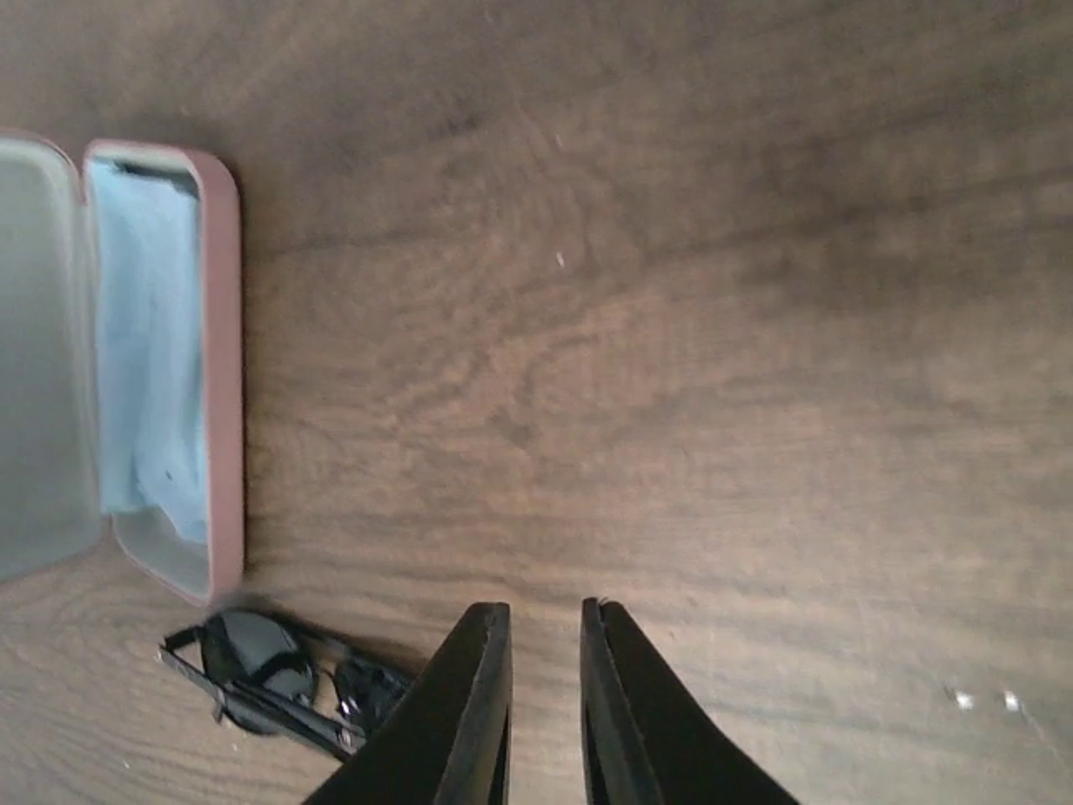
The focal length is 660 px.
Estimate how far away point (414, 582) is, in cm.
20.9
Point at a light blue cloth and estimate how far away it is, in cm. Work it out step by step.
Pixel: (151, 410)
Endpoints: (143, 176), (154, 505)
Span in the image = sqrt((154 - 143)^2 + (505 - 176)^2) = 329 px
Physical span ≈ 12.5 cm
Depth = focal length * physical span / span in the image = 660 * 12.5 / 329 = 25.1 cm
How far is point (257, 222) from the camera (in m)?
0.212
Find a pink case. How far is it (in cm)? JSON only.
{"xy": [51, 269], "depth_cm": 23.2}
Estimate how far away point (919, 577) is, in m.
0.134
